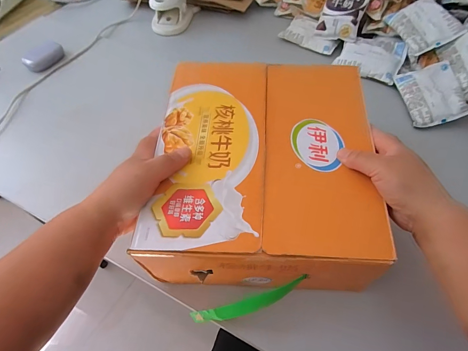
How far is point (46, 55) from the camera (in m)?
0.613
